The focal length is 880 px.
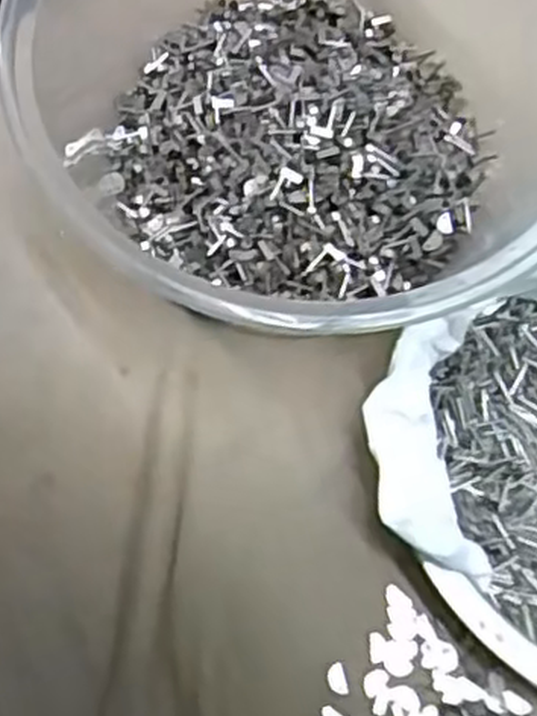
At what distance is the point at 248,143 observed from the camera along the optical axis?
23.8cm

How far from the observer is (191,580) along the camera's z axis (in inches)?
8.98

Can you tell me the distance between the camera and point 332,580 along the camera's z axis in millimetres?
230

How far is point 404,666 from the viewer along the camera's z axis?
22.6 centimetres

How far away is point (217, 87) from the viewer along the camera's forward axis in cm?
24.4

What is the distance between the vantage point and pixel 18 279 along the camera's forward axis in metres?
0.248

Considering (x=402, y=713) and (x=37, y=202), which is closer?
(x=402, y=713)

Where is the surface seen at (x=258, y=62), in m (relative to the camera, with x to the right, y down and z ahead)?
(-0.003, -0.083, 0.242)

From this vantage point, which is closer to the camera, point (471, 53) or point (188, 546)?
point (188, 546)

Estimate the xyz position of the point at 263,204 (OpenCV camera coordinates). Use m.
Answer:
(-0.001, -0.042, 0.240)

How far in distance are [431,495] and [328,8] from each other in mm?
144

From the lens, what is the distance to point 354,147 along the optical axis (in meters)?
0.236

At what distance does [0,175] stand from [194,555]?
4.83 inches

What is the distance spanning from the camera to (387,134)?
23.9cm

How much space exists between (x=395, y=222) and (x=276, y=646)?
0.369 feet

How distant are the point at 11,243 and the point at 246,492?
0.320 ft

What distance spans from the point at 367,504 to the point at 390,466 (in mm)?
28

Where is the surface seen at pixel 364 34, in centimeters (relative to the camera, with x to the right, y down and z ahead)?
(2.9, -9.6, 25.6)

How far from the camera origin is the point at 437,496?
0.206 meters

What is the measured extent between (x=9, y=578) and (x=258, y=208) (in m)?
0.116
